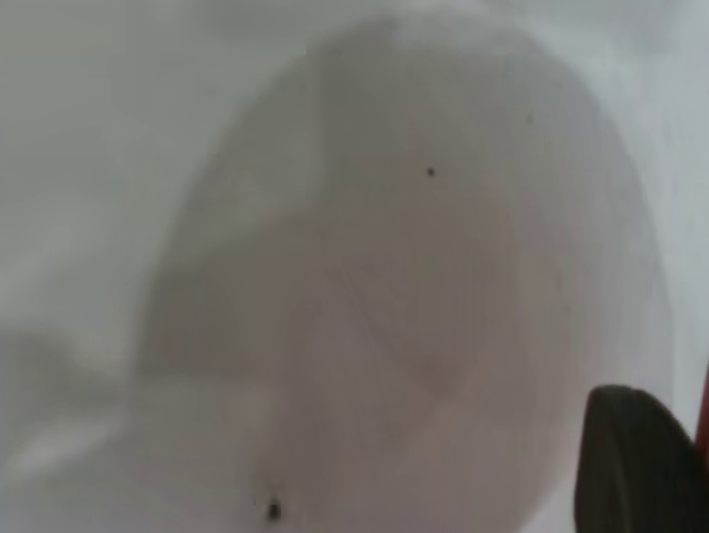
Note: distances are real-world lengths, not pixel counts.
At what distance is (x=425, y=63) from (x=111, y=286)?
0.361 feet

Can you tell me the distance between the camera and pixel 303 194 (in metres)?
0.242

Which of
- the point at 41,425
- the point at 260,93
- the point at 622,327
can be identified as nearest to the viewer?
the point at 41,425

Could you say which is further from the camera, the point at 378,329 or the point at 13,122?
the point at 378,329

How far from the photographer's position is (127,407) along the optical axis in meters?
0.212

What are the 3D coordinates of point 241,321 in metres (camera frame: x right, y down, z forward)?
(-0.027, 0.013, 0.228)

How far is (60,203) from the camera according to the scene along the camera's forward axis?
209 millimetres

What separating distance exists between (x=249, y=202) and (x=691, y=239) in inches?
5.94

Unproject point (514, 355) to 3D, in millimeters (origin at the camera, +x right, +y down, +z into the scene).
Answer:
(44, 25, 267)

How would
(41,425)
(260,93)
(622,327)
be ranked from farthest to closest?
(622,327) > (260,93) > (41,425)

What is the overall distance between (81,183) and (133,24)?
1.63 inches

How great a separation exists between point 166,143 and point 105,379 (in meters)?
0.057

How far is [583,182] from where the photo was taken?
28.8 cm

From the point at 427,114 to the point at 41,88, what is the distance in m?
0.105

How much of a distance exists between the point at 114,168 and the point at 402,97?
85mm

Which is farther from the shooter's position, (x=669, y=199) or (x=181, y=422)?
(x=669, y=199)

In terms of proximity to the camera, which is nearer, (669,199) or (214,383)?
(214,383)

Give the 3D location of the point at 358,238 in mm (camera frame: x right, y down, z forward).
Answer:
(1, -7, 248)

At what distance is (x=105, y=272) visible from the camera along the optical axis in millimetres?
213

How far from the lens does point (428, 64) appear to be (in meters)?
0.267

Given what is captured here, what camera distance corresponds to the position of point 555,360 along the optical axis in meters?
0.274

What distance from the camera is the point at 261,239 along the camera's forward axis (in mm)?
234

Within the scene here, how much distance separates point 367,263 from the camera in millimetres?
249
